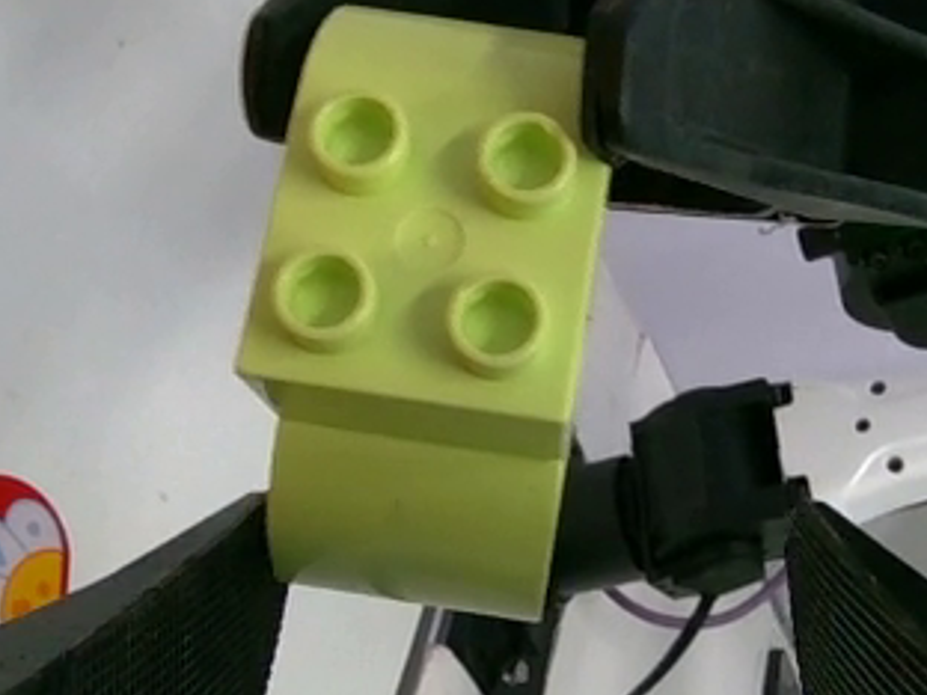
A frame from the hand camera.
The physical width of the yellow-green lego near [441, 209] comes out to 3.2 centimetres.
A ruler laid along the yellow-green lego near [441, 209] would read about 6.1 centimetres.
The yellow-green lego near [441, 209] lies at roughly 11.3 centimetres from the camera.
